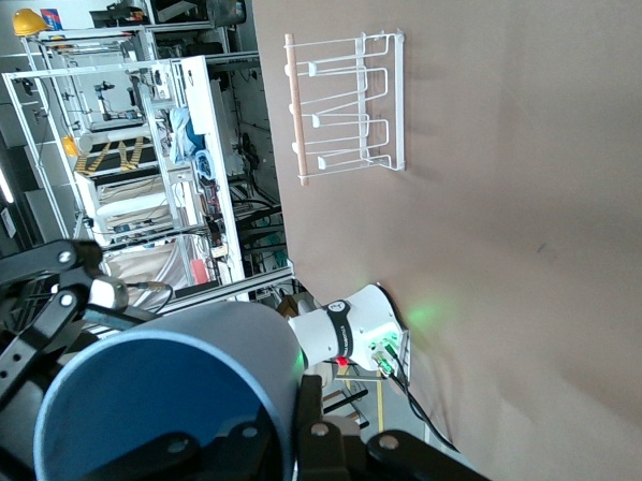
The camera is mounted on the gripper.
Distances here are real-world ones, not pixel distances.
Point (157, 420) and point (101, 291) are nine centimetres apart.
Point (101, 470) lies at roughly ten centimetres from the camera.
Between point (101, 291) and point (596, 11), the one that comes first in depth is point (101, 291).
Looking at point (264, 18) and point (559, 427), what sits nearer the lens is point (559, 427).
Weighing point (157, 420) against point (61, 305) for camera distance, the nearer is point (157, 420).
